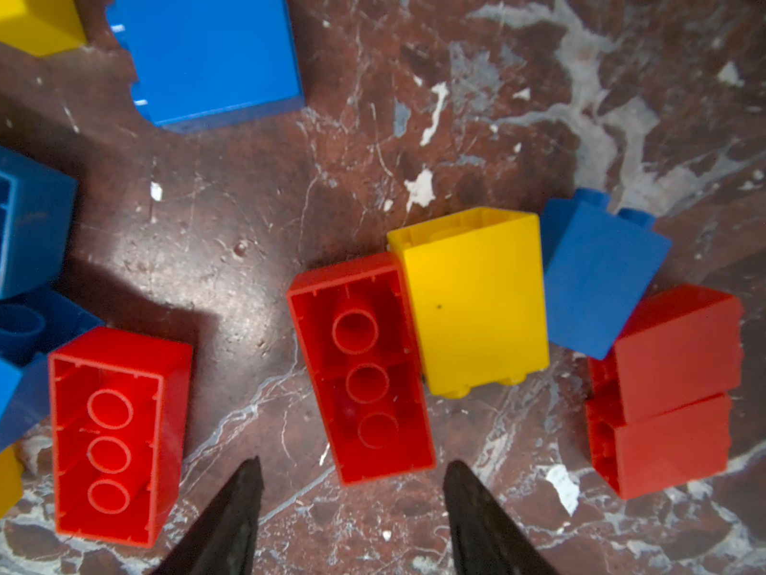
**Question:** A curtain drawn sideways across the camera's view hides the yellow brick at [39, 27] sooner than the yellow lego at [470, 256]. Was it drawn from the left or right?
**Answer:** left

**Question:** Splitting the image with a vertical line between the yellow lego at [470, 256] and the yellow brick at [39, 27], is the yellow brick at [39, 27] in the right or left part?
**Answer:** left

